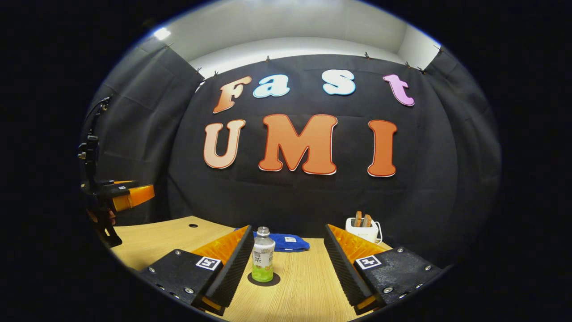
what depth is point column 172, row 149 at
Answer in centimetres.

82.1 centimetres

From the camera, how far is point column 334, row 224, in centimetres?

54.9 centimetres

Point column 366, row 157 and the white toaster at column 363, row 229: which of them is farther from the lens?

Point column 366, row 157

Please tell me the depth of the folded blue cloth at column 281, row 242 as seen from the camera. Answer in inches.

19.9 inches

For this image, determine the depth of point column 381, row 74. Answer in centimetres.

56.9 centimetres

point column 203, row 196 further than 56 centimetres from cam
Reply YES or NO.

YES

